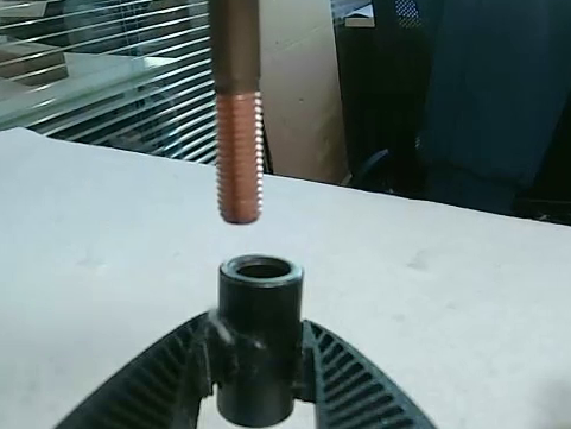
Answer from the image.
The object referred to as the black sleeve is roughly 4.3 cm long.
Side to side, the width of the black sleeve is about 2.4 cm.
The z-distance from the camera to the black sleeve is 12.9 cm.
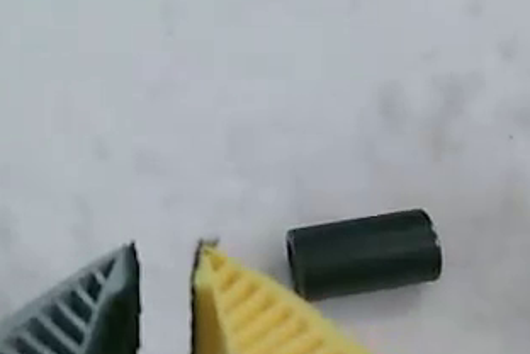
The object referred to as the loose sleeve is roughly 3.5 cm long.
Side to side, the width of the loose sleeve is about 1.7 cm.
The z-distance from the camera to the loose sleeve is 17.4 cm.
